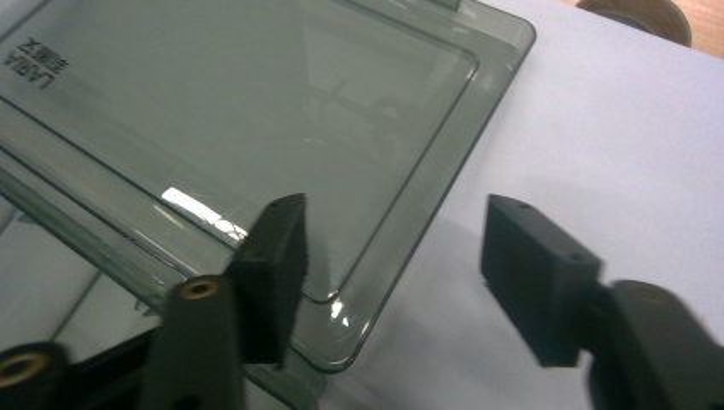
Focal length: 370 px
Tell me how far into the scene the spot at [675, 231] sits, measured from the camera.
0.125 m
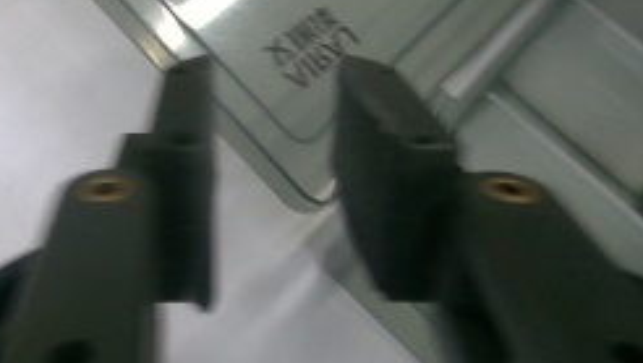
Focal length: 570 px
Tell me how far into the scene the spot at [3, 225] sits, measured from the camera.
0.138 m
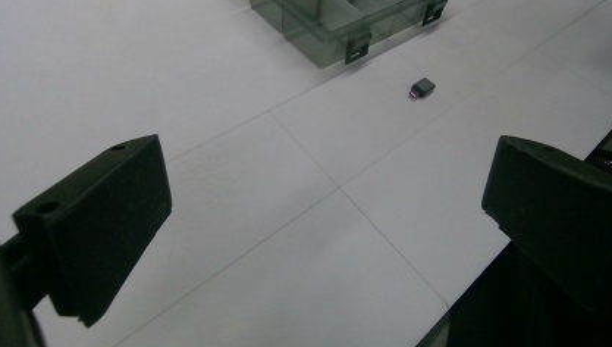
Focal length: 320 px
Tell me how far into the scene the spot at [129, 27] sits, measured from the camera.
0.315 m
